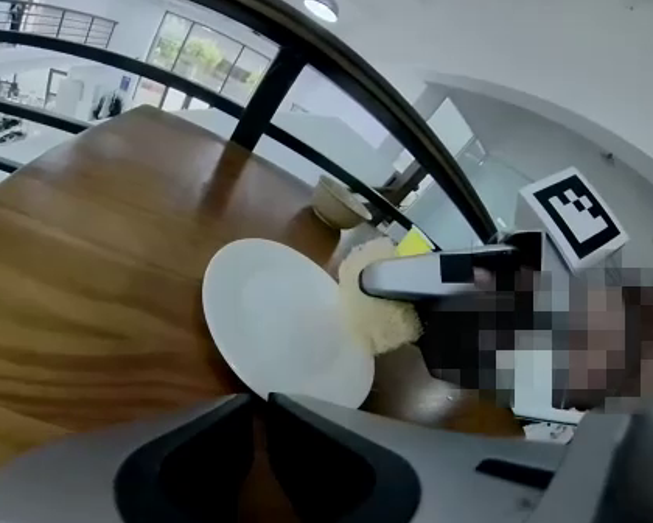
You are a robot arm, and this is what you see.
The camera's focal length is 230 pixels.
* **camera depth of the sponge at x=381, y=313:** 7.1 inches.
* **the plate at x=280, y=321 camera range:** 6.4 inches.
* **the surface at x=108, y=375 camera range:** 2.7 inches.
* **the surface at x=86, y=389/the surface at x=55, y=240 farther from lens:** The surface at x=55, y=240.
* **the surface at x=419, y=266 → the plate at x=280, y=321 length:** 4.0 inches.
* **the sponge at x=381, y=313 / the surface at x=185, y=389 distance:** 5.6 inches.
